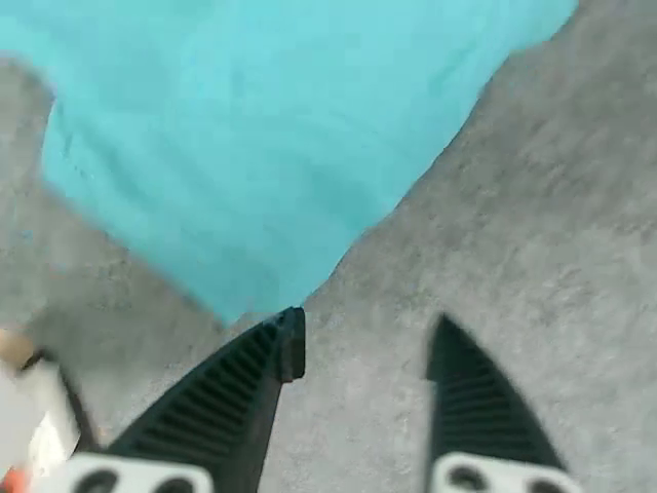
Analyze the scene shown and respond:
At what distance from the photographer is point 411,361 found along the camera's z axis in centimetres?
25.6

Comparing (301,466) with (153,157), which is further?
(301,466)

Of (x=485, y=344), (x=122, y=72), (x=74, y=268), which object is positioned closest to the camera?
(x=122, y=72)

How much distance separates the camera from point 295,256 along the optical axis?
0.745ft

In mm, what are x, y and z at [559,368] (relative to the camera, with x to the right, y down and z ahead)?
(127, 69, 267)

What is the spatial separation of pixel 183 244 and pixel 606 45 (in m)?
0.209

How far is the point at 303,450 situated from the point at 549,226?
186mm

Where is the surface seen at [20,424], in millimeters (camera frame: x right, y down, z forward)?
(-156, 87, 226)

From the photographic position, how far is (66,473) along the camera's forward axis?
69 millimetres

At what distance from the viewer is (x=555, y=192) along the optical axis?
22.5cm

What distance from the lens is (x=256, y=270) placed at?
0.228 meters

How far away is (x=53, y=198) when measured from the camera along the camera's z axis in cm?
20.7

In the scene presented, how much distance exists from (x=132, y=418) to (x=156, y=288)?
0.269 ft

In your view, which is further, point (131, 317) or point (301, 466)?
point (301, 466)

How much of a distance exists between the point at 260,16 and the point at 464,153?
106mm

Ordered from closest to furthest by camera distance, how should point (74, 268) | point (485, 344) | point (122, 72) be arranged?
point (122, 72)
point (74, 268)
point (485, 344)

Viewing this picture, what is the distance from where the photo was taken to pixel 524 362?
0.263 meters

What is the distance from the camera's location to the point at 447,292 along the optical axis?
0.242m

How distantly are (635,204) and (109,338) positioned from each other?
27.2cm

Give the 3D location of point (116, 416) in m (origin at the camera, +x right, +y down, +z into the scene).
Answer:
(-0.121, 0.092, 0.253)

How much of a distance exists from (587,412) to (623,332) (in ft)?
0.186

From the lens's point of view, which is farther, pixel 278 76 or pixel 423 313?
pixel 423 313

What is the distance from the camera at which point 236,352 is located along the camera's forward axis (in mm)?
110
